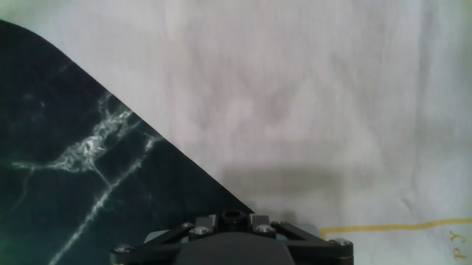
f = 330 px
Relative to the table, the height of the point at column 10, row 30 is zero millimetres.
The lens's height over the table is three hundred millimetres.
